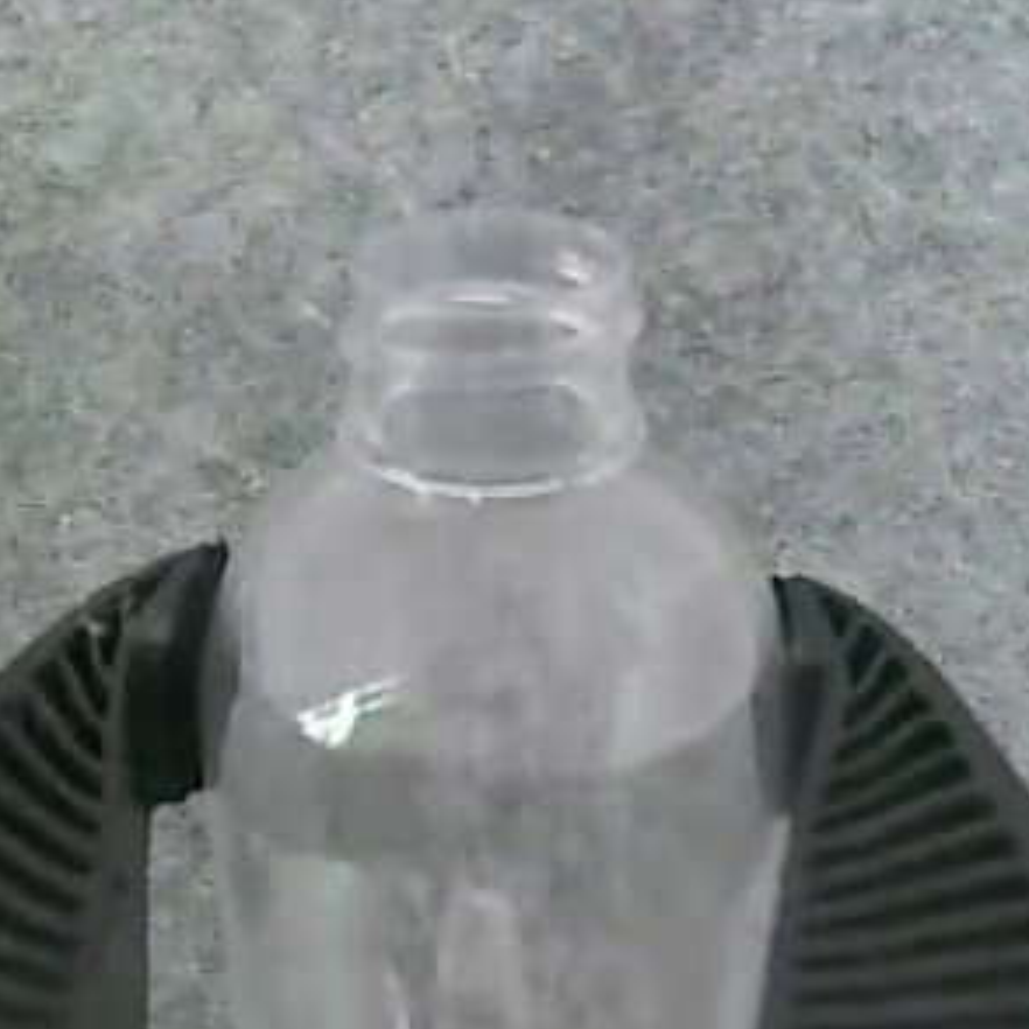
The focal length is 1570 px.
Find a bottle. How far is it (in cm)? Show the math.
Location: (495, 810)
Edge pixels: (208, 703), (754, 703)
Apparent size = 754 − 208 = 546 px
True size ≈ 4.2 cm
Distance = focal length × true size ÷ apparent size = 1570 × 4.2 ÷ 546 = 12.1 cm
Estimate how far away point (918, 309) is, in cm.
27.9
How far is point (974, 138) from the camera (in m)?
0.292
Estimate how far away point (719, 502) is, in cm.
26.6
